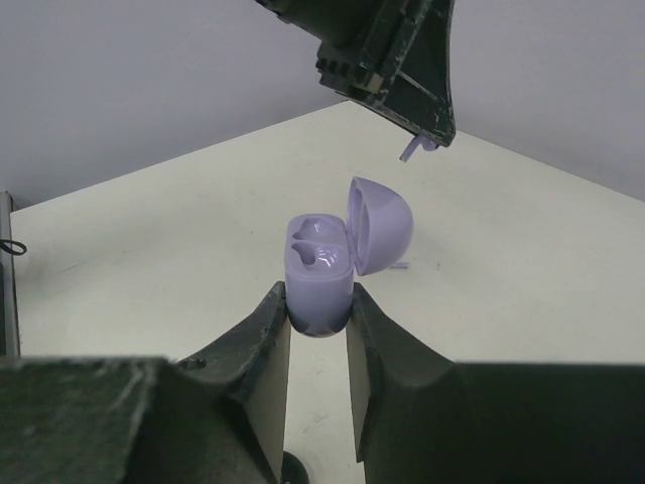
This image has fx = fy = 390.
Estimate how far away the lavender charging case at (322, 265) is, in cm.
11.5
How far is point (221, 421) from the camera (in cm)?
5.0
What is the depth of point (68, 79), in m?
0.62
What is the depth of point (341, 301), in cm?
11.1
